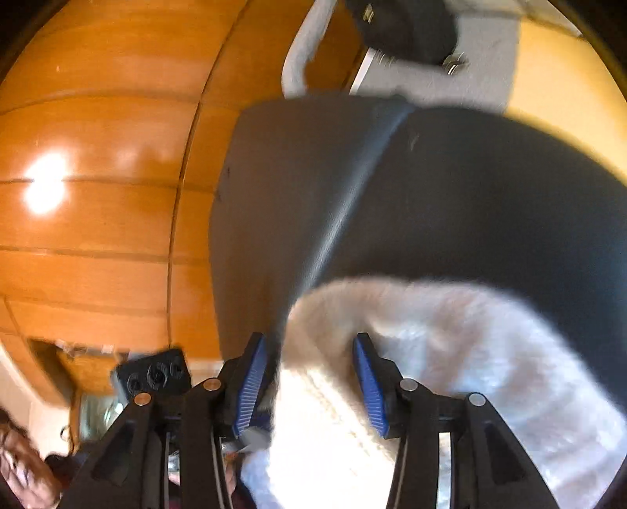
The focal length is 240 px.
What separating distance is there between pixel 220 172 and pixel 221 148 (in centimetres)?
10.3

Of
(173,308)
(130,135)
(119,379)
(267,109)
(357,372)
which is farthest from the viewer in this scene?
(173,308)

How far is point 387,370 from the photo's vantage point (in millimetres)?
85

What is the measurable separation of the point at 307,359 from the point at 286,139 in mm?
246

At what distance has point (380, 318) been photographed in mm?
108

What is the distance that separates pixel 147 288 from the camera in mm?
1016

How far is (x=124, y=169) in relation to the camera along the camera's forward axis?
697 millimetres

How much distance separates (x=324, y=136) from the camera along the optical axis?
0.177 meters

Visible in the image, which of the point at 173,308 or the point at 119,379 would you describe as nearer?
the point at 119,379

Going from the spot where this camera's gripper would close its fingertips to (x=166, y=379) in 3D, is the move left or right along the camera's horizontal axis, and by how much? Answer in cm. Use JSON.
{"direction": "left", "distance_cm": 13.7}

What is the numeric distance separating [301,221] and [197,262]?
100.6 centimetres

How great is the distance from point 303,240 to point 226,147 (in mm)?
861

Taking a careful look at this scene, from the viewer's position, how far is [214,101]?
705 millimetres

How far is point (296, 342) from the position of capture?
0.419 ft

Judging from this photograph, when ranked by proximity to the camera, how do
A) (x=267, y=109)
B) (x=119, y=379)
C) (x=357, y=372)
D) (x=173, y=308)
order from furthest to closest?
(x=173, y=308) → (x=267, y=109) → (x=119, y=379) → (x=357, y=372)

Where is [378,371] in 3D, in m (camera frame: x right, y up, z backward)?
(0.027, -0.038, -0.086)

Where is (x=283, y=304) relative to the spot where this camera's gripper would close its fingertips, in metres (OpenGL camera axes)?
(-0.024, 0.009, -0.091)

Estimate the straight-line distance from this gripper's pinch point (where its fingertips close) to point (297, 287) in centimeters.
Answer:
7.4

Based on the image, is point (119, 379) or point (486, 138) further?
point (119, 379)

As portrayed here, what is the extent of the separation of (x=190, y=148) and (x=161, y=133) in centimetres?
14.4

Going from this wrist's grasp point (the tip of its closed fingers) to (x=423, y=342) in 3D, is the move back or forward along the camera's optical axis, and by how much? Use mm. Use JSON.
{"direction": "back", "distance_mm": 36}

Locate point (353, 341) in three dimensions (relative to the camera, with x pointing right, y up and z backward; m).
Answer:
(0.022, -0.032, -0.111)

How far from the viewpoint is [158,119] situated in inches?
25.66

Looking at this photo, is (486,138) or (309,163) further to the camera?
(309,163)

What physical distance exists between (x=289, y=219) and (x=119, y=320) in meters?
1.333

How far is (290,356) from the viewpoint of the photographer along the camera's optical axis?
0.126 meters

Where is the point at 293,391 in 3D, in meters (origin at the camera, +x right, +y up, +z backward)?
(-0.008, -0.064, -0.121)
